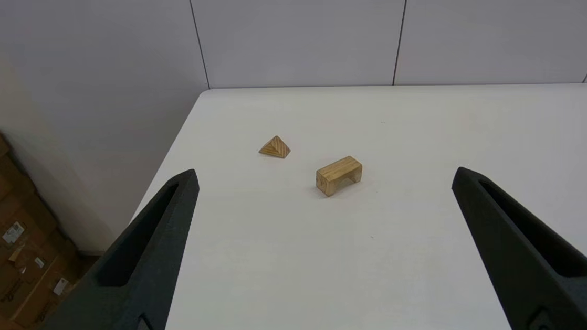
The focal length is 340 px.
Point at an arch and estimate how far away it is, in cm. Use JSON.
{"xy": [338, 176], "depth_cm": 46.0}
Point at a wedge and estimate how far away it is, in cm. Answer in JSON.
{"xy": [275, 148], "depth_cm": 54.1}
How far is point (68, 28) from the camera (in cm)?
67.1
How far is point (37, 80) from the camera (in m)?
0.757
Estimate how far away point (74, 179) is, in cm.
96.5
